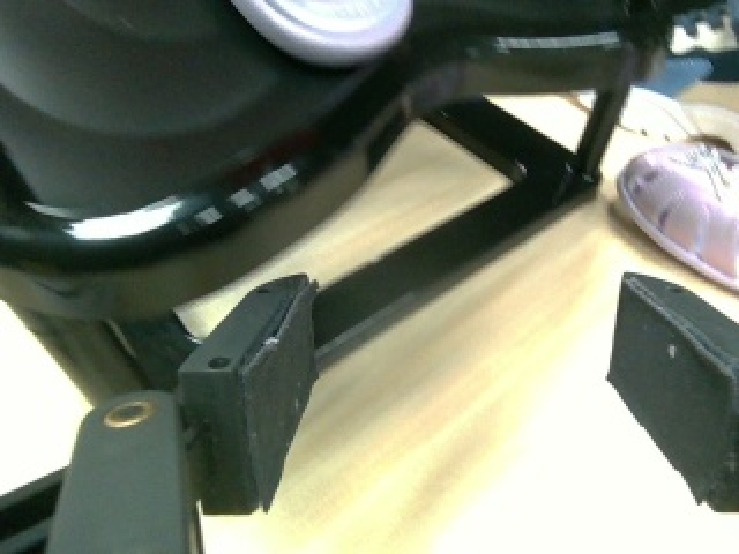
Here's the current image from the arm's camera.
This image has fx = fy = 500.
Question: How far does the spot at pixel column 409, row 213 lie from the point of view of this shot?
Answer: 26.7 centimetres

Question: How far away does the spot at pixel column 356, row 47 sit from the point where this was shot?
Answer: 13.9 centimetres

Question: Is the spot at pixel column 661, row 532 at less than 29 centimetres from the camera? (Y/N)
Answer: Y

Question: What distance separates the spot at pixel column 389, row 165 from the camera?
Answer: 29.3 centimetres

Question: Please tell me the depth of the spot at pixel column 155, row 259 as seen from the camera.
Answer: 10.5 centimetres

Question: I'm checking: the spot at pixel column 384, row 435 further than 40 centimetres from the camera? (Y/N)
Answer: N

